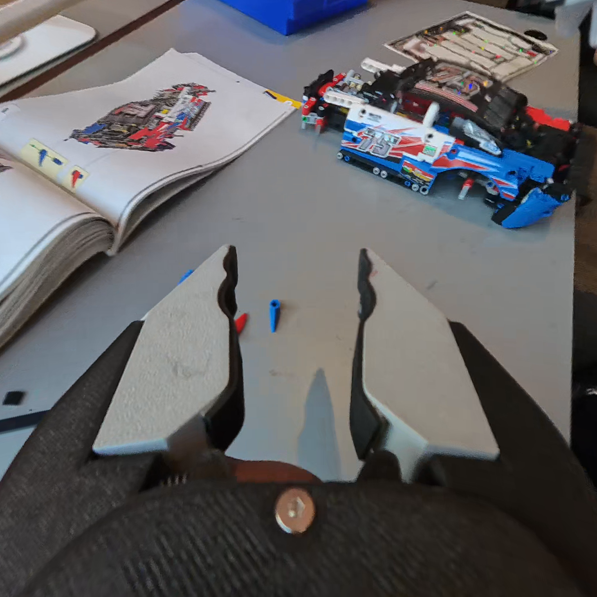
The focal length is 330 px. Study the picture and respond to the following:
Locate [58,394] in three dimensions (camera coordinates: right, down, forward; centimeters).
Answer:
(-15.1, 5.9, 21.1)

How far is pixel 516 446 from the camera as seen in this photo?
2.51 inches

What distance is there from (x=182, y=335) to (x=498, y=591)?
7.6 cm

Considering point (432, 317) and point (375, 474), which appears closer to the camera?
point (375, 474)

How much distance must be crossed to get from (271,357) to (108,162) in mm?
211

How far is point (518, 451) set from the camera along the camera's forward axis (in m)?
0.06

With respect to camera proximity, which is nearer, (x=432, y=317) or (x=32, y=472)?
(x=32, y=472)

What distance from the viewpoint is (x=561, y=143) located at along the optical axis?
0.894 feet

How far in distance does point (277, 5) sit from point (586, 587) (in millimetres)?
576

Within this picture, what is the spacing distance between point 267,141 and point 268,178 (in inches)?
2.17

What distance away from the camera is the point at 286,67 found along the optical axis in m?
0.41

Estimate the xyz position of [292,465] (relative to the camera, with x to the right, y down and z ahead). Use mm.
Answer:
(-4, 96, 198)

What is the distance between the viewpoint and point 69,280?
0.815 ft

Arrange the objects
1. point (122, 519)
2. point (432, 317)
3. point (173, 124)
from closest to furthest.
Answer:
point (122, 519)
point (432, 317)
point (173, 124)

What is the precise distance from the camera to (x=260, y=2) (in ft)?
1.43

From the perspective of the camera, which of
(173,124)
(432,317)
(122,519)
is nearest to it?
(122,519)

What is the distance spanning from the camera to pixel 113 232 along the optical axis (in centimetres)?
24.8

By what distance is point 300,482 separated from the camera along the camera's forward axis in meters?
0.06

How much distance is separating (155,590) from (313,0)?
57.7 cm

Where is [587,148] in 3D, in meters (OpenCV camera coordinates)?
(0.250, -0.131, 0.278)

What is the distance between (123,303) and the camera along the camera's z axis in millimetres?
242

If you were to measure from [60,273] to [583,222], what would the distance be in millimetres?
1594
